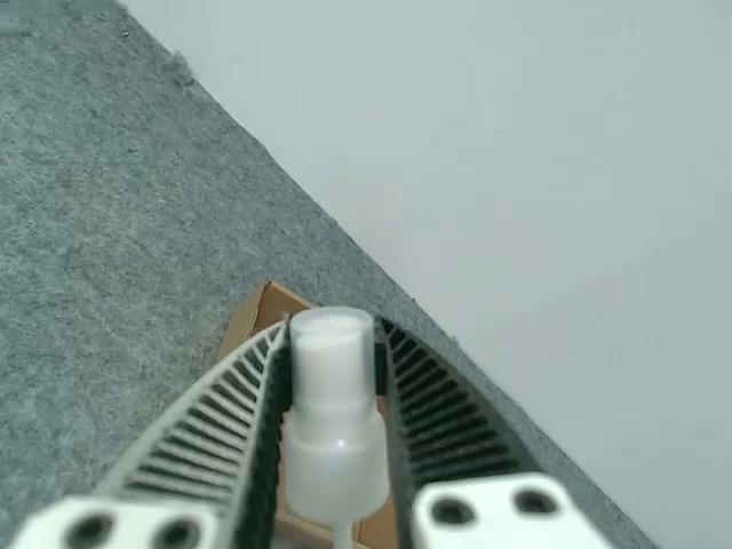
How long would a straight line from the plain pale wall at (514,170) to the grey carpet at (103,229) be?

approximately 0.334 m

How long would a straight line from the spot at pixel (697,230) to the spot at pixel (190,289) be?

approximately 0.423 m

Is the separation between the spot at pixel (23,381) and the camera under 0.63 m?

yes

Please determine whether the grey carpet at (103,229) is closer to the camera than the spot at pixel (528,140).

yes

